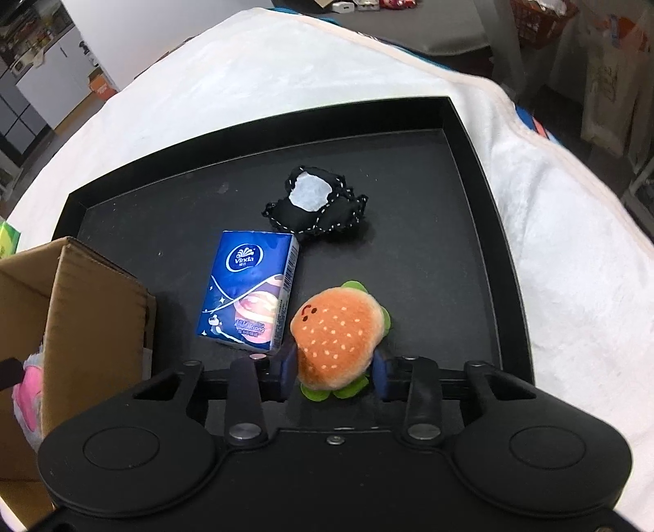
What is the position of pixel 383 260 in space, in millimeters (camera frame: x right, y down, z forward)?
(31, -5, 191)

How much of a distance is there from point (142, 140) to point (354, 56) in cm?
29.3

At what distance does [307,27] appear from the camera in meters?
0.356

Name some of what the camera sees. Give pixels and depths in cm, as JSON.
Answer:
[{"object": "black stitched pouch", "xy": [319, 205], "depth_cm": 19.4}, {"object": "burger plush", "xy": [339, 332], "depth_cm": 12.5}, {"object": "blue tissue pack", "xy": [249, 295], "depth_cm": 17.3}, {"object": "black tray", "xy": [470, 197], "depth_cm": 19.2}]

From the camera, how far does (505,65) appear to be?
1.267 feet

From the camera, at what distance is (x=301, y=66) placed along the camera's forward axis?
1.017 ft

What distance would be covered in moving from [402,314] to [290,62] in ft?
1.102

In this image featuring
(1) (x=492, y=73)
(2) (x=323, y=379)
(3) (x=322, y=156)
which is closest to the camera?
(2) (x=323, y=379)

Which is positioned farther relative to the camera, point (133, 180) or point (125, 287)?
point (133, 180)

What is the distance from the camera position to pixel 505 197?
190 mm

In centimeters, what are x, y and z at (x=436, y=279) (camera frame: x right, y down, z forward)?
(6.3, 0.6, 18.1)

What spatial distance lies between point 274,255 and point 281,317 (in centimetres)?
3.7

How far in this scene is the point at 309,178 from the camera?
0.201m

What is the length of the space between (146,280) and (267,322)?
0.132 metres

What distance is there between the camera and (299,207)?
0.635ft

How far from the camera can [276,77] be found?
31.1 cm

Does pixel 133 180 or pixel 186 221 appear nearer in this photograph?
pixel 186 221

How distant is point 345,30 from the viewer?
32.8cm
